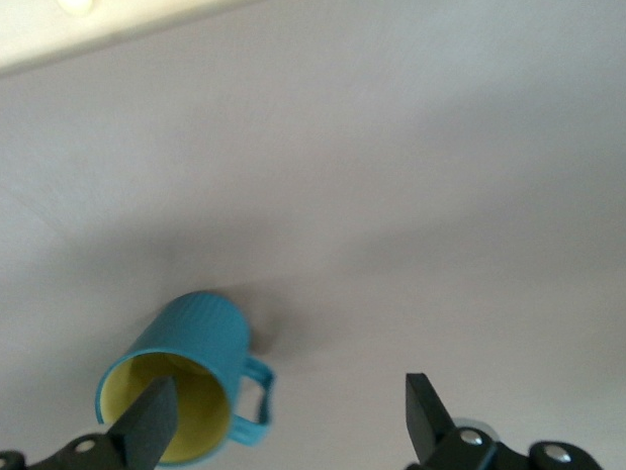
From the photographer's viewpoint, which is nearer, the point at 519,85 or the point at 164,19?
the point at 164,19

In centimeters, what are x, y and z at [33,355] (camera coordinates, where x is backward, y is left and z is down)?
(-30.9, 22.1, 9.6)

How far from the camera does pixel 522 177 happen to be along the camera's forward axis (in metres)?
0.296

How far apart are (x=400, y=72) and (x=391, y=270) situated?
14.7cm

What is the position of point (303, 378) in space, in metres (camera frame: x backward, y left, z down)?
(-0.322, 0.007, 0.119)

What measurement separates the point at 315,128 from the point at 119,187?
14.6 cm

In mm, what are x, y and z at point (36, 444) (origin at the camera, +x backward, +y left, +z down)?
(-328, 232, 176)

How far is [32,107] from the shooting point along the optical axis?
26.6 centimetres

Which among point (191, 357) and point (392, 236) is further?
point (392, 236)

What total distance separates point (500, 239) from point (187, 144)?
0.811 feet

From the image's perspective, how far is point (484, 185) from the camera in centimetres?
29.7

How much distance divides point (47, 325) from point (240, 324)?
0.155 meters

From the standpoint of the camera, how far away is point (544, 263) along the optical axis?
31.3cm

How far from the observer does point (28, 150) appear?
27.3cm

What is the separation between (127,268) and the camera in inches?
11.57

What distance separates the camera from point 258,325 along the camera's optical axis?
1.008 ft

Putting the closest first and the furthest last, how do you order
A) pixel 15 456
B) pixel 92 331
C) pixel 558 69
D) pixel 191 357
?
pixel 15 456 → pixel 191 357 → pixel 558 69 → pixel 92 331

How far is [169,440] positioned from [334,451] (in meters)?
0.242

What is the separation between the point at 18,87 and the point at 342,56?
8.64 inches

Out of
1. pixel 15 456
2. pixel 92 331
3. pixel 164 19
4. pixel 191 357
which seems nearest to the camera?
pixel 15 456

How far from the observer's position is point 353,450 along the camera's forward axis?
34.2cm

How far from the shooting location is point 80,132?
271mm
